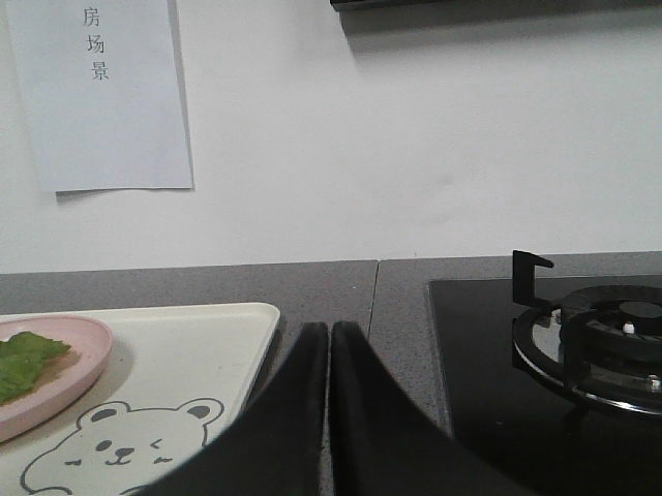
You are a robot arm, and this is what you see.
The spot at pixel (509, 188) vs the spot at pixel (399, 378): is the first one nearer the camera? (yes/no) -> No.
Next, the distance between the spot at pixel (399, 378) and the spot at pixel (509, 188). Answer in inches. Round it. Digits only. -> 13
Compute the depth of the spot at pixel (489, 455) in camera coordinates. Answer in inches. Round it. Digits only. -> 11
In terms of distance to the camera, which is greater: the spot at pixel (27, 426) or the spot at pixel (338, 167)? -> spot at pixel (338, 167)
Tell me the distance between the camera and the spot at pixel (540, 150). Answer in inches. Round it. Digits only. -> 24
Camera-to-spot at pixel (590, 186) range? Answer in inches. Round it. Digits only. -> 25
